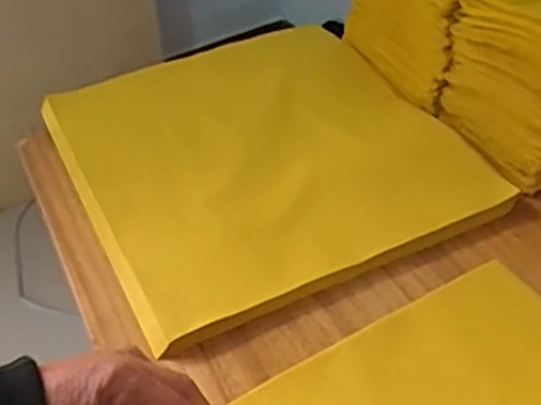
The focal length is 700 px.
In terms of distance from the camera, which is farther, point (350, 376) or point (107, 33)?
point (107, 33)

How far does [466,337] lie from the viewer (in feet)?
1.557

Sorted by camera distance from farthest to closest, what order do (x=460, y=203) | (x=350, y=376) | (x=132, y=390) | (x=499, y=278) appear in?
(x=460, y=203)
(x=499, y=278)
(x=350, y=376)
(x=132, y=390)

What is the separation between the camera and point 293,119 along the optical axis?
0.634 m

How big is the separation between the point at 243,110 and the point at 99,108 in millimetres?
132

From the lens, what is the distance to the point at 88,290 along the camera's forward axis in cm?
51.9

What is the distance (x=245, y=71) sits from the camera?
687mm

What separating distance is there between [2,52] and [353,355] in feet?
2.616

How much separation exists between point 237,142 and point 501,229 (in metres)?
0.226

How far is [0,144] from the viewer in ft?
3.739

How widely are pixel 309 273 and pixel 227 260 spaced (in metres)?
0.061

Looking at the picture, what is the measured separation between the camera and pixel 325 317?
1.637ft

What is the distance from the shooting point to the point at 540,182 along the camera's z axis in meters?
0.575

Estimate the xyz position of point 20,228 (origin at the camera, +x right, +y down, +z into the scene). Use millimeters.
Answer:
(-407, 42, 1132)

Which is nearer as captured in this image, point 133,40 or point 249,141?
point 249,141

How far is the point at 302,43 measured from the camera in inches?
28.27

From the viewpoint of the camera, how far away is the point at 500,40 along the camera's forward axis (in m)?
0.551

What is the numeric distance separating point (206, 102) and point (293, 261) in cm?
20.1

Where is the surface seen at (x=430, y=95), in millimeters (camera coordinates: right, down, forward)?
(143, -96, 640)

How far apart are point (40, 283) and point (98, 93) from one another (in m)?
0.502

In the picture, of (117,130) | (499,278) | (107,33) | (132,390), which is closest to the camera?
(132,390)

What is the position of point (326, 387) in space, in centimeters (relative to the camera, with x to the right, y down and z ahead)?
(3.6, 11.9, 45.3)

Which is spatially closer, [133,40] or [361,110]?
[361,110]
